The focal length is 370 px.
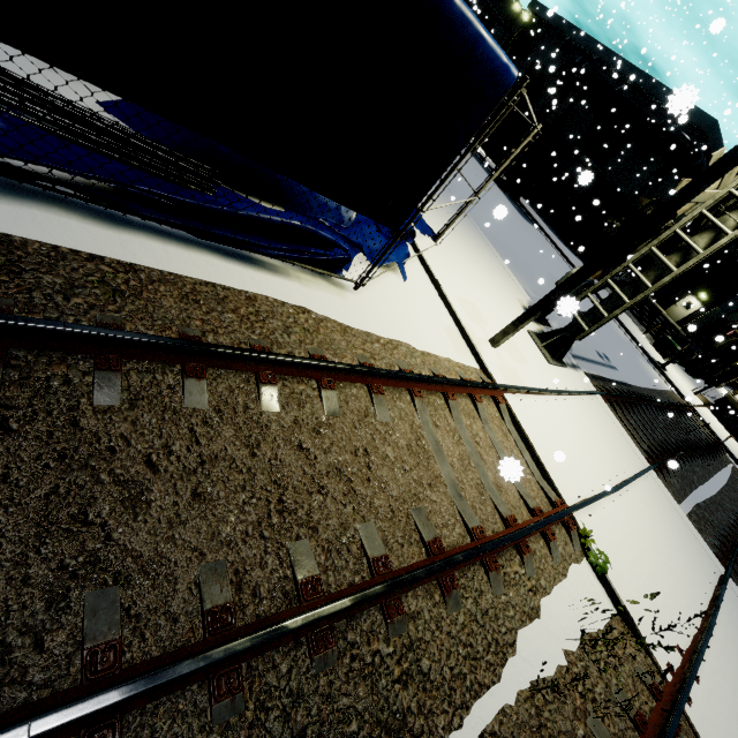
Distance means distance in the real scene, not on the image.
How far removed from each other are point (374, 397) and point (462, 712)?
9.26 ft

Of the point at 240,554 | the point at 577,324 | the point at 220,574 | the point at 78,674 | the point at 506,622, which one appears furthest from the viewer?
the point at 577,324

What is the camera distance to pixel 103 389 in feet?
8.37

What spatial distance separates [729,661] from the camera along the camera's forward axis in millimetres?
5766

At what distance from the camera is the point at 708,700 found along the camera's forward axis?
480 cm

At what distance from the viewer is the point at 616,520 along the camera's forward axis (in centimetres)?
623

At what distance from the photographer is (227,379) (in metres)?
3.22

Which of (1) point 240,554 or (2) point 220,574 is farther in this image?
(1) point 240,554

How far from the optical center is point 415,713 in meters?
2.65

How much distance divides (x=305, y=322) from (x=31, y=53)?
293 cm

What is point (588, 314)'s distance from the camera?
28.7 ft

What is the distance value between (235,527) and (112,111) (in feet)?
17.1

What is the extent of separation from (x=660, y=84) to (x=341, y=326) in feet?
115

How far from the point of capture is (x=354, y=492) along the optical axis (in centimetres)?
338

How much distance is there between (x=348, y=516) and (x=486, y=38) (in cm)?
442

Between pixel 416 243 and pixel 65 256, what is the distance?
7079 millimetres

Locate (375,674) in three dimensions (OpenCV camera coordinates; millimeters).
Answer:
(44, 2136, 2584)

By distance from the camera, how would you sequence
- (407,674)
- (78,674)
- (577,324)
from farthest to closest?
(577,324), (407,674), (78,674)

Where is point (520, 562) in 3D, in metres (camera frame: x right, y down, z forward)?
(1.74, 2.22, 4.25)

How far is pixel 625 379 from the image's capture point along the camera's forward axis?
48.5ft

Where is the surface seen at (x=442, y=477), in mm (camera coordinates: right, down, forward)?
(850, 1264, 4281)

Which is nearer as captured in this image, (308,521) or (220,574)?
(220,574)
